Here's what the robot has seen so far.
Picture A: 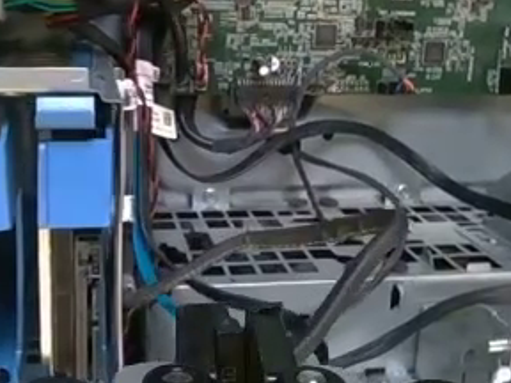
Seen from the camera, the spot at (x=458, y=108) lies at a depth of thirty-nine centimetres.
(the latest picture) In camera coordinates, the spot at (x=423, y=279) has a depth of thirty centimetres.
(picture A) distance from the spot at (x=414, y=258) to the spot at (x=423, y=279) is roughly two centimetres
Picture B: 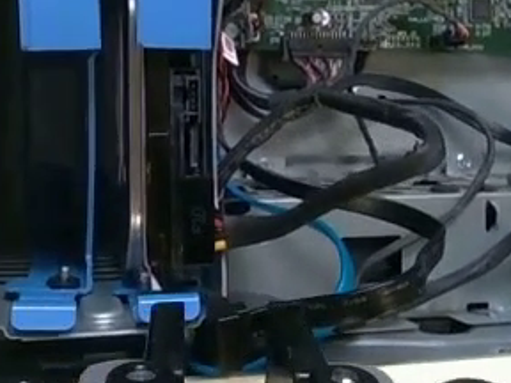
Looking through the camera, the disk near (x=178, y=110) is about nineteen centimetres away.
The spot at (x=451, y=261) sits twenty-seven centimetres from the camera.
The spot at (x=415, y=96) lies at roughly thirty-six centimetres from the camera.
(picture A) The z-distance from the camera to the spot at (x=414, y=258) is thirty-two centimetres.
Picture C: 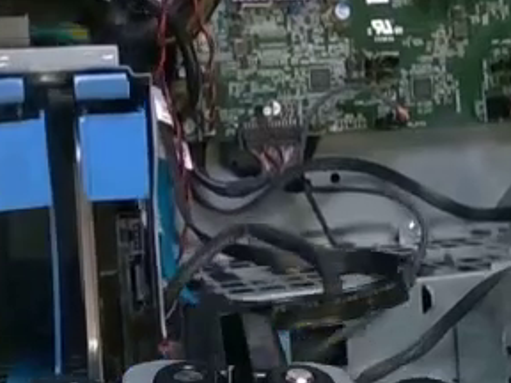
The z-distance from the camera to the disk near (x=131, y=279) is twenty-two centimetres.
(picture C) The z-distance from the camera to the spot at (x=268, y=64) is thirty-six centimetres.
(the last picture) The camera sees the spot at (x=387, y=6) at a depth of thirty-eight centimetres.
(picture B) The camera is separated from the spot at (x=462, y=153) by thirty-seven centimetres.
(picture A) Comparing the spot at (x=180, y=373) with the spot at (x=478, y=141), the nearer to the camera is the spot at (x=180, y=373).
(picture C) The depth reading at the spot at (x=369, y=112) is thirty-eight centimetres.
